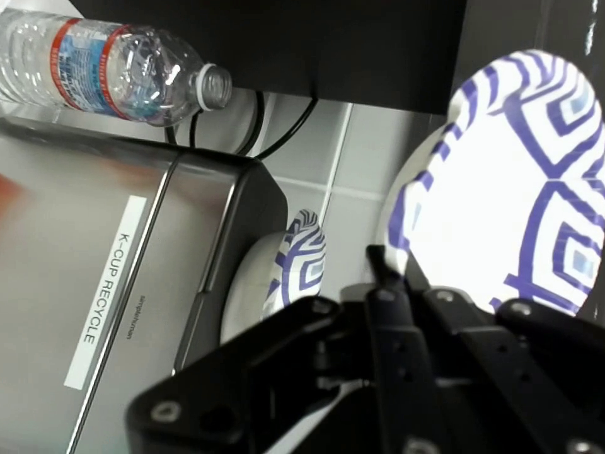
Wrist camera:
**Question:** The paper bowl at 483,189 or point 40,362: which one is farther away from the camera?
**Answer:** point 40,362

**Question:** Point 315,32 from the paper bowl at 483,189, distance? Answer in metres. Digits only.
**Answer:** 0.227

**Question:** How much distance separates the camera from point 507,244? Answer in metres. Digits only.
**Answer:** 0.203

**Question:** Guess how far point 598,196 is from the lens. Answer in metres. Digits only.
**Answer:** 0.199

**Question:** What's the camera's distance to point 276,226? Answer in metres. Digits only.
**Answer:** 0.349

